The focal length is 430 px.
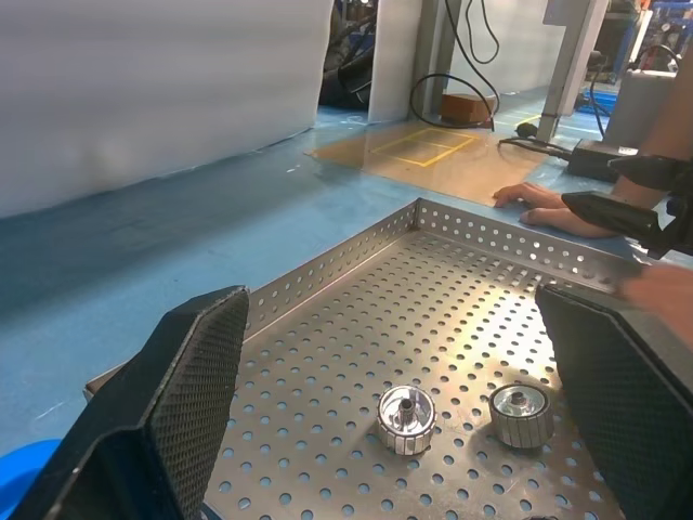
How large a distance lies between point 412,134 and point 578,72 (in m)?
0.356

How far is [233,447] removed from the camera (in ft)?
0.797

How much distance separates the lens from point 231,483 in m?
0.224

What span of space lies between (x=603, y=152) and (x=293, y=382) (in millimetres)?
720

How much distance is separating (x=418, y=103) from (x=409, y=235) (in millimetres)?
705

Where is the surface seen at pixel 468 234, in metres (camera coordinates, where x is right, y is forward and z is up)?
(0.140, 0.487, 0.031)

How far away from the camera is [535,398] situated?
25.2cm

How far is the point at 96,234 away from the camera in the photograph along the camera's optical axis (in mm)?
460

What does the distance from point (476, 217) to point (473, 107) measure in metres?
0.696

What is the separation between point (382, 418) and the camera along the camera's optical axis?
249mm

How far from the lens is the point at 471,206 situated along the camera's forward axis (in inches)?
23.95

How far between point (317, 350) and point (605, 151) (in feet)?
2.294

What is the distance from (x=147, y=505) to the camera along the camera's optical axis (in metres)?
0.060

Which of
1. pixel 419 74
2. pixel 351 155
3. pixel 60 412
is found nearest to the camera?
pixel 60 412

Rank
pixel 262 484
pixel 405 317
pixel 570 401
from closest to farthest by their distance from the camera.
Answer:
1. pixel 570 401
2. pixel 262 484
3. pixel 405 317

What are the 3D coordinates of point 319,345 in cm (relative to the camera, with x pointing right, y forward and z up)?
(-2.0, 32.7, -6.4)

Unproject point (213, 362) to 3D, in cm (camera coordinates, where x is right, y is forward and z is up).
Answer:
(-2.5, 7.9, -1.9)

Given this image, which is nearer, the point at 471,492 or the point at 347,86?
the point at 471,492

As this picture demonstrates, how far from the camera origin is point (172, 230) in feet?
1.576

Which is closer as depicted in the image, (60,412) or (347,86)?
(60,412)

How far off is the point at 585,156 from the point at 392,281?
1.801ft

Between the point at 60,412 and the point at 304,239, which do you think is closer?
the point at 60,412

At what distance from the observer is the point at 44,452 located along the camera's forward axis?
16.7 cm
